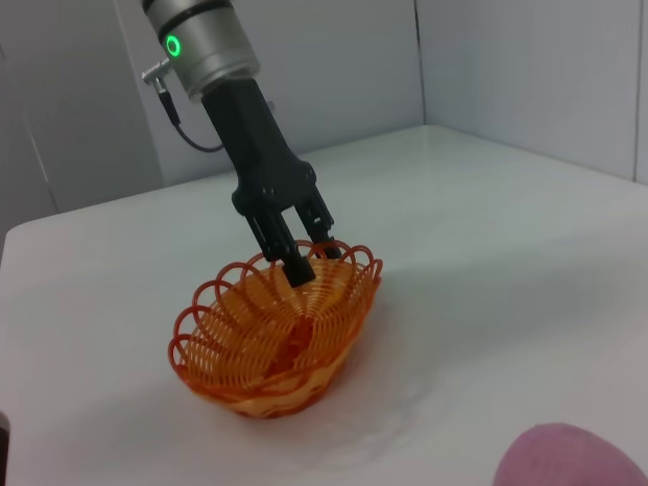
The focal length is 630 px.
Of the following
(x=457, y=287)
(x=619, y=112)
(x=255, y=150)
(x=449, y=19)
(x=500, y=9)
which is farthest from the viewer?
(x=449, y=19)

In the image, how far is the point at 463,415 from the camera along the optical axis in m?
0.339

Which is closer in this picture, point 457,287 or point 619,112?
point 457,287

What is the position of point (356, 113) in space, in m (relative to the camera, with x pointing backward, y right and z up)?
(-0.919, 0.047, 0.189)

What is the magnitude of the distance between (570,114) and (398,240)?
0.254 meters

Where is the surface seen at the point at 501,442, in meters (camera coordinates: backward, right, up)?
(-0.317, 0.089, -0.100)

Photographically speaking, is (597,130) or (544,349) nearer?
(544,349)

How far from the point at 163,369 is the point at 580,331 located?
27.2cm

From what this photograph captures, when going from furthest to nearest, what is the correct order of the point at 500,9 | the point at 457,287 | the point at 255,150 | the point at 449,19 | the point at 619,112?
the point at 449,19 > the point at 500,9 > the point at 619,112 > the point at 457,287 > the point at 255,150

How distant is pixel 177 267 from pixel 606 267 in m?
0.366

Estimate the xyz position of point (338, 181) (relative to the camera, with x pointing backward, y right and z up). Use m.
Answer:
(-0.761, 0.018, 0.074)

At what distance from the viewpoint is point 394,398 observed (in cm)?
36.1

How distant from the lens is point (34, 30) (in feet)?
2.807

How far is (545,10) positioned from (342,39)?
0.299 m

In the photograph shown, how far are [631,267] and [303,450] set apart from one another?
11.09 inches

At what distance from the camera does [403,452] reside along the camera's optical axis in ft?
1.053

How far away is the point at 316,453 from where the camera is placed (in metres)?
0.330

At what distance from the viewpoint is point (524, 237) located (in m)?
0.536

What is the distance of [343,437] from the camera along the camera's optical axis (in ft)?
1.109

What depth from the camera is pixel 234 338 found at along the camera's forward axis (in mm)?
402

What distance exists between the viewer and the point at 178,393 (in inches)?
15.71

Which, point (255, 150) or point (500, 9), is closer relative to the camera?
point (255, 150)

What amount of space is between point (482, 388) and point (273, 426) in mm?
119
